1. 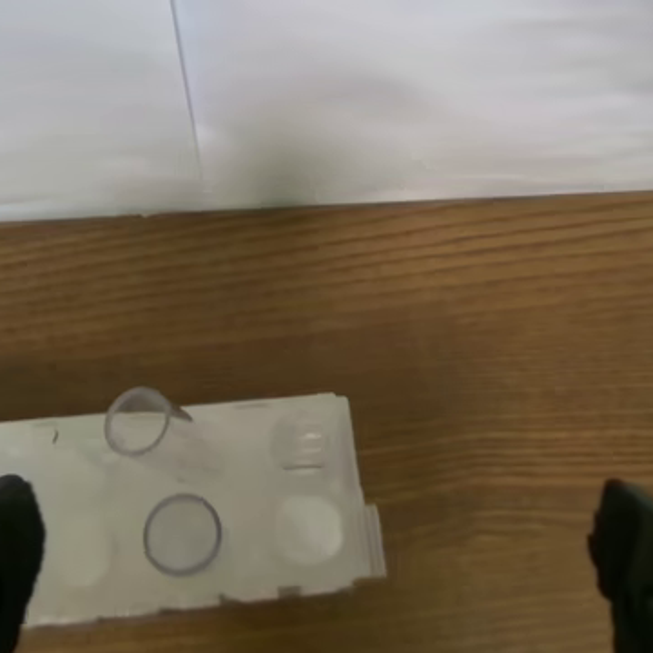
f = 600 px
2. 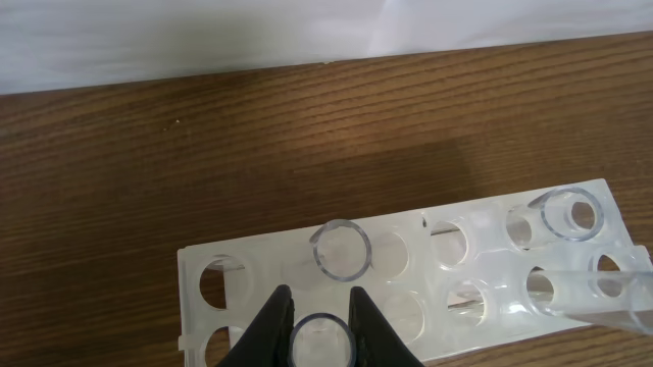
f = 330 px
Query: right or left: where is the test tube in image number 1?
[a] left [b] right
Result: [a] left
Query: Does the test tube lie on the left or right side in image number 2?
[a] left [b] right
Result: [b] right
